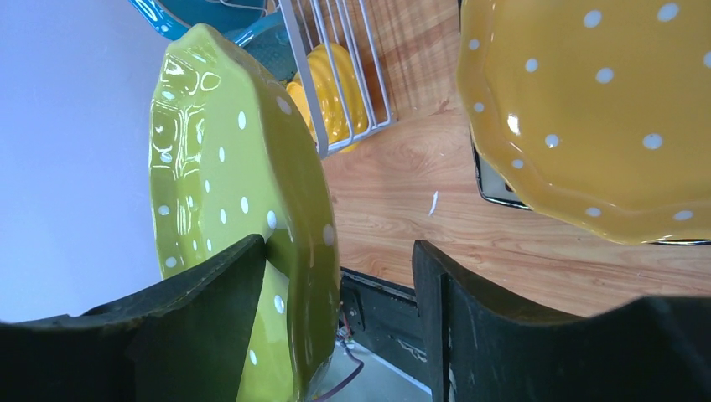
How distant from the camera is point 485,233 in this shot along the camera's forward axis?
1.079ft

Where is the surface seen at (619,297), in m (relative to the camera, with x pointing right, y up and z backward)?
(0.186, -0.069, -0.247)

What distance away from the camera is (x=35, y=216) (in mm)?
660

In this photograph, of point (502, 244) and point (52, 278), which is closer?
point (502, 244)

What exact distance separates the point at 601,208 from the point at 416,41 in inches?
8.49

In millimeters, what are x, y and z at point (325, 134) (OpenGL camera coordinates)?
(-22, 54, -300)

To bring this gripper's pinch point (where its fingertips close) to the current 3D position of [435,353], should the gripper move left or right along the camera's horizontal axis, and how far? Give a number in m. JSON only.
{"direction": "right", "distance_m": 0.030}

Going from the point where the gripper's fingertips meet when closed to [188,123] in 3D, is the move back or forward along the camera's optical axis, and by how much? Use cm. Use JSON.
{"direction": "forward", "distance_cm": 6.7}

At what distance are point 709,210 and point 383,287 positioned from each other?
15.09 inches

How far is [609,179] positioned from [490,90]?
0.092 meters

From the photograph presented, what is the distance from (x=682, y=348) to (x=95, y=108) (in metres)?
0.882

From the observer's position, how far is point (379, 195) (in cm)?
45.0

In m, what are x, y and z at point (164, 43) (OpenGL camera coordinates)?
(-0.402, 0.335, -0.766)

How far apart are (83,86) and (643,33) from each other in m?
0.857

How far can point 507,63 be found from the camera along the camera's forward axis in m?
0.228

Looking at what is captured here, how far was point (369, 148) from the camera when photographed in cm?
44.0

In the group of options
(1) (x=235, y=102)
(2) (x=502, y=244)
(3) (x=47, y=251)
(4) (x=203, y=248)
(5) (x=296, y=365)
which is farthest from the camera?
(3) (x=47, y=251)

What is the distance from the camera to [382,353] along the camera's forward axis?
55.3 cm

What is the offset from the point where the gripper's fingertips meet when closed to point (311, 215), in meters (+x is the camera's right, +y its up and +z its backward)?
(-0.008, 0.012, 0.025)

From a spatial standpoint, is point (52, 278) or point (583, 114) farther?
point (52, 278)

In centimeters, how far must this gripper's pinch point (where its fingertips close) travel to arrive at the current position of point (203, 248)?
12.2

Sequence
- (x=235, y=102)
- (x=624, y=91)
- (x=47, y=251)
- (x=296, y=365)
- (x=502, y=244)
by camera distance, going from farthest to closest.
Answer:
(x=47, y=251), (x=502, y=244), (x=624, y=91), (x=235, y=102), (x=296, y=365)

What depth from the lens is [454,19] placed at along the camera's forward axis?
292mm

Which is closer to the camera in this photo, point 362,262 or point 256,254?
point 256,254

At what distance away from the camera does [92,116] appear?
702 mm

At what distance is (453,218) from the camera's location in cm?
35.7

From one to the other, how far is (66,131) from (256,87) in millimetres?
757
